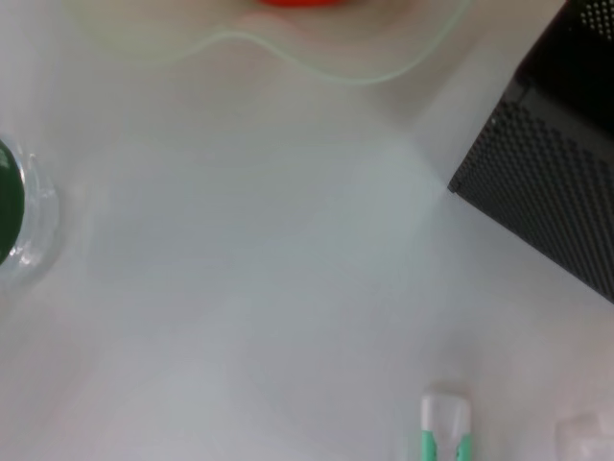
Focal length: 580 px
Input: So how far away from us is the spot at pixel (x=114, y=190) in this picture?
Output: 8.6 inches
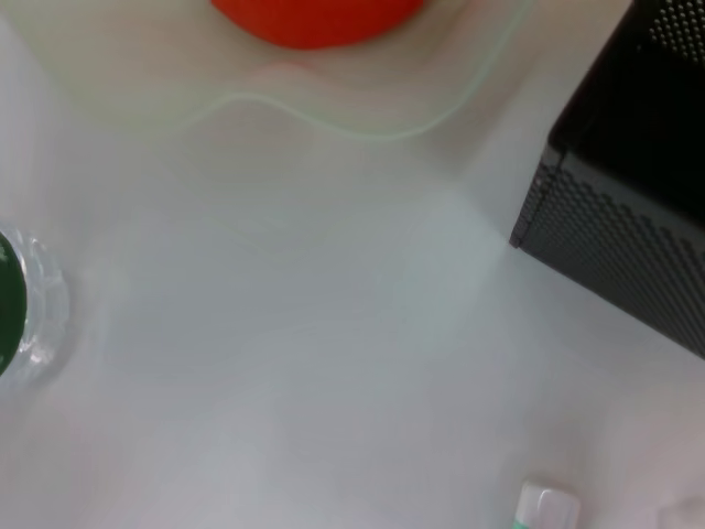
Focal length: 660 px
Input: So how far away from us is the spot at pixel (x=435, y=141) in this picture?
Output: 8.2 inches
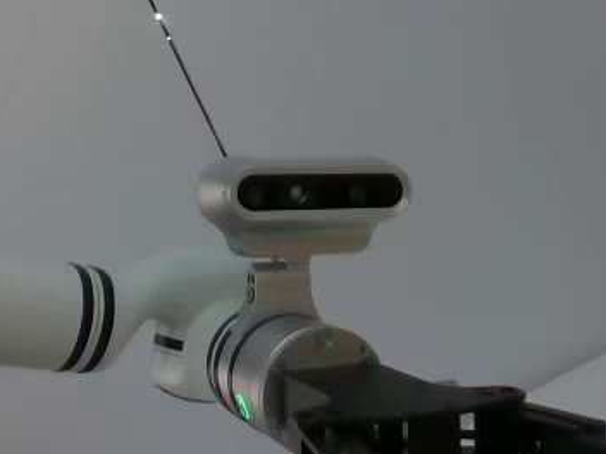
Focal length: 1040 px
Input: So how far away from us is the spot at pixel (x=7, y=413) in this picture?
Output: 34.6 inches
